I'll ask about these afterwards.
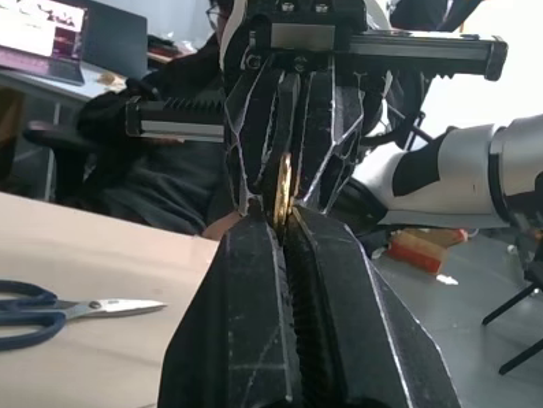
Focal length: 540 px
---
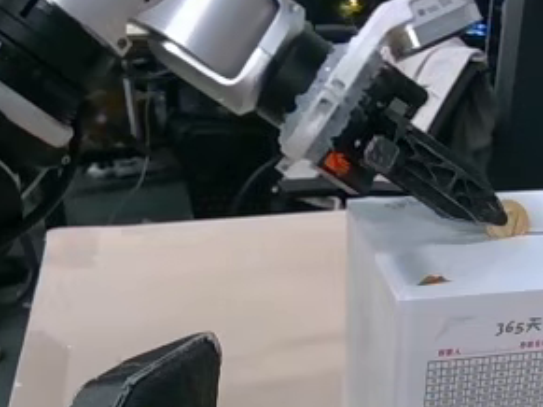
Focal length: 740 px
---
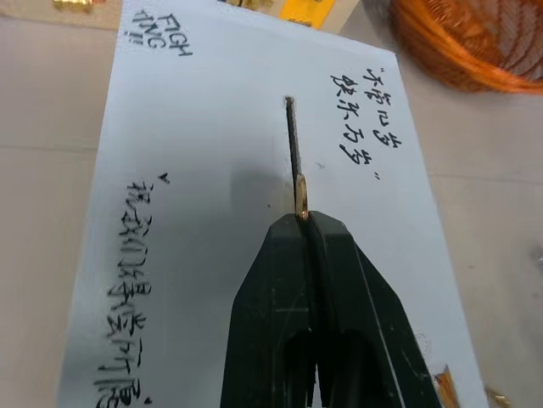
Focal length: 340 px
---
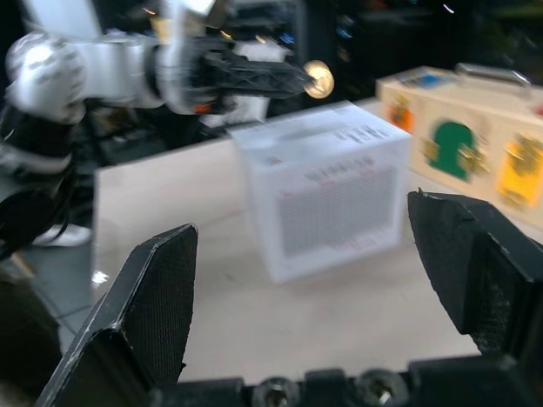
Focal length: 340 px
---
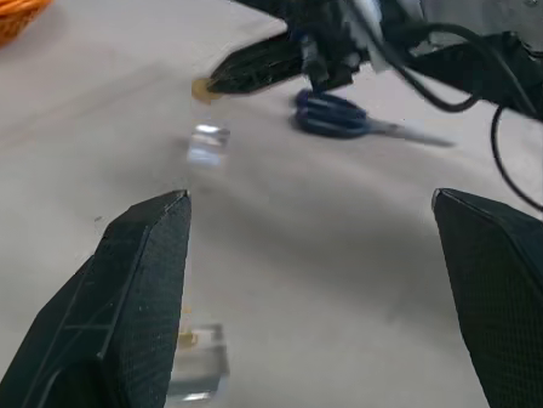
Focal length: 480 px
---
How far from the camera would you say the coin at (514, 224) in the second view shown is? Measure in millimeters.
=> I'd estimate 364 millimeters.
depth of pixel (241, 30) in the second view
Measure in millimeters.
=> Looks like 348 millimeters.
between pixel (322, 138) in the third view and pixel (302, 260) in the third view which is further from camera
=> Pixel (322, 138) in the third view is further.
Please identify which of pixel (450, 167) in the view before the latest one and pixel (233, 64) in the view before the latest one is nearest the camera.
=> It looks like pixel (233, 64) in the view before the latest one is nearer.
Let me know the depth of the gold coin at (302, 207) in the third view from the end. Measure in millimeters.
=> It's roughly 102 millimeters from the lens.
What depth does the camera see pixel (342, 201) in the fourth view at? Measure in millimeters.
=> About 346 millimeters from the camera.
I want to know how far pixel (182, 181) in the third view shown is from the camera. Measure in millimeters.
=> I'd estimate 105 millimeters.
